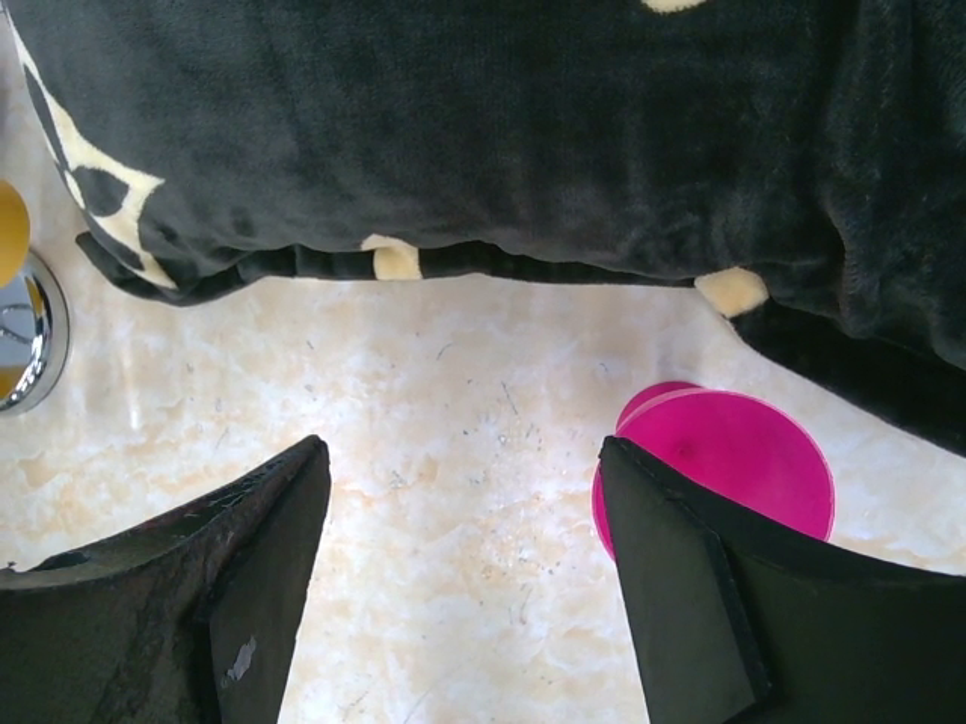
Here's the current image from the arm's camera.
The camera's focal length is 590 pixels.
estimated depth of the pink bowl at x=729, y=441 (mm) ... 213
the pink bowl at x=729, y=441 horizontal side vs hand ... right
